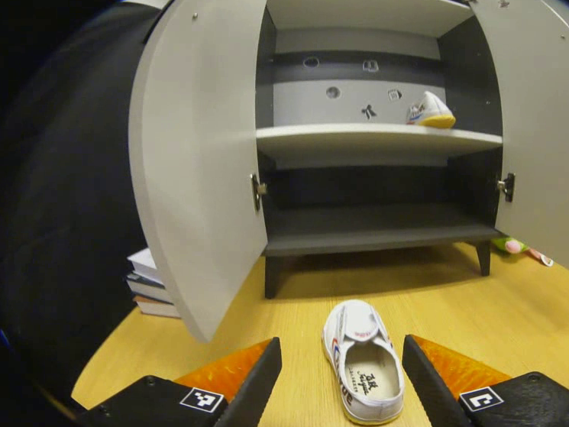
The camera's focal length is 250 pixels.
* **depth order the yellow sole located at x=444, y=121 vs the small pink toy located at x=518, y=248 - farther:** the small pink toy
* **more distant: the grey shoe cabinet located at x=373, y=141 or the spot at x=200, y=181:** the grey shoe cabinet located at x=373, y=141
* **line length the grey shoe cabinet located at x=373, y=141 to the spot at x=521, y=198:** 10.7 in
* **deeper of the spot at x=299, y=402 and the spot at x=240, y=404:** the spot at x=299, y=402
* **range the small pink toy located at x=518, y=248 to the yellow sole located at x=444, y=121:** 14.6 in
* **depth at the spot at x=365, y=292:** 15.4 in
* **the spot at x=521, y=198 depth value:** 9.8 in
* **the spot at x=299, y=402 to the spot at x=340, y=245 dist:** 10.1 in
